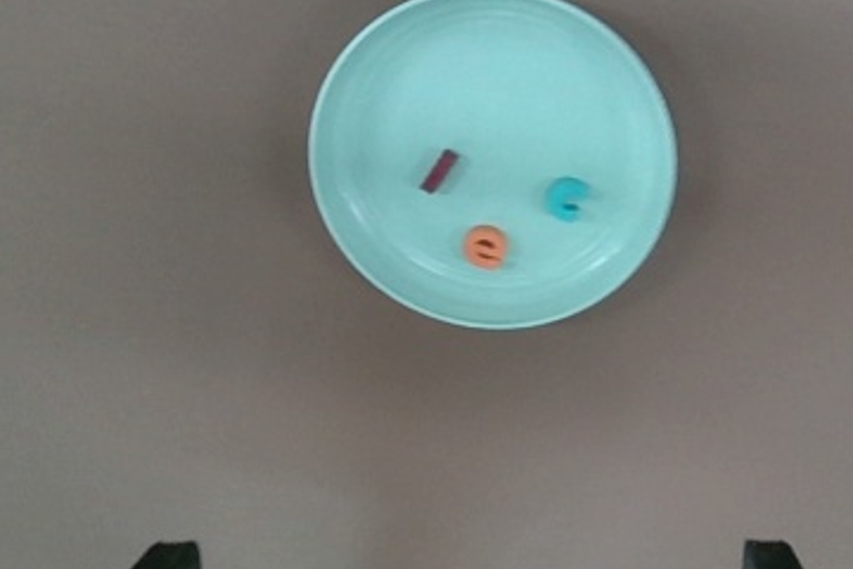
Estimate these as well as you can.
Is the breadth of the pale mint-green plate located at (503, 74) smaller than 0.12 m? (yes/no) No.
